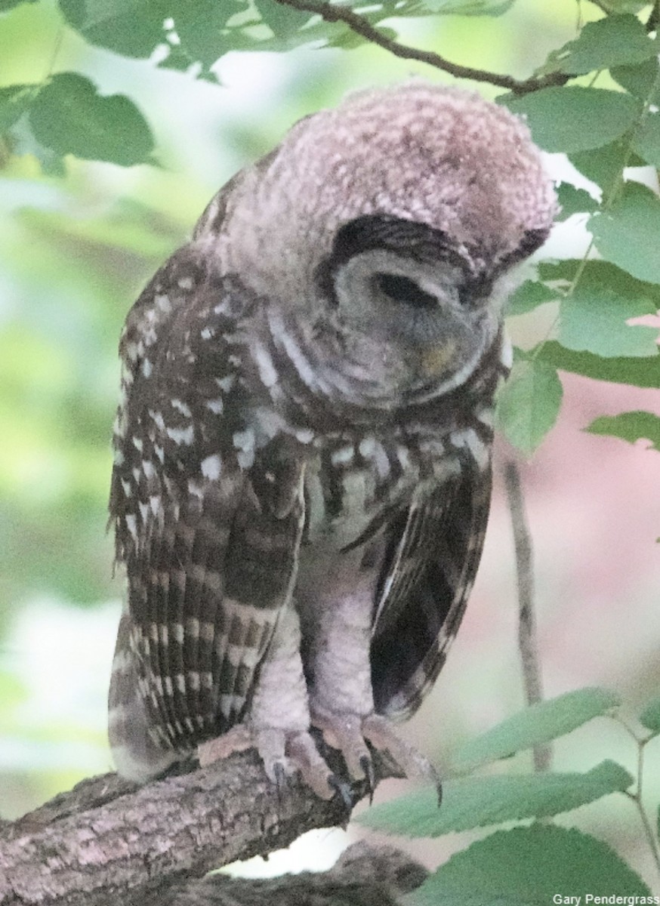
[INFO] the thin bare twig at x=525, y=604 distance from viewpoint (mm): 776
